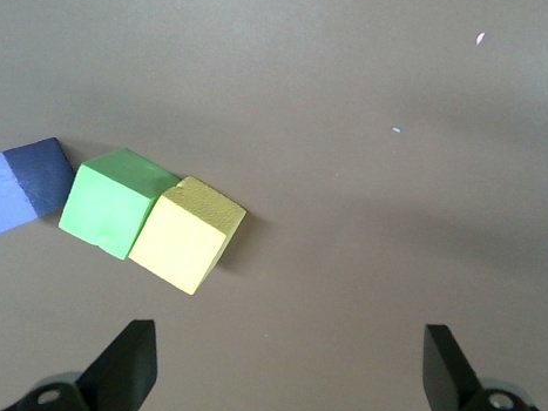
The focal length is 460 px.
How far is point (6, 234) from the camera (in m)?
0.440
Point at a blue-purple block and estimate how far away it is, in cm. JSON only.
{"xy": [12, 186], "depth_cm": 35.7}
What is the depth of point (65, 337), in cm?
46.5
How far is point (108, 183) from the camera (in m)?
0.344
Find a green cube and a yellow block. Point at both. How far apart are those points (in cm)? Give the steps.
Green cube: pixel (114, 201), depth ≈ 34.8 cm
Yellow block: pixel (188, 235), depth ≈ 34.8 cm
Offset across the image ≈ 6.3 cm
Depth offset = 34.8 - 34.8 = 0.0 cm
Distance = sqrt(offset across the image^2 + depth offset^2) = sqrt(6.3^2 + 0.0^2) = 6.3 cm
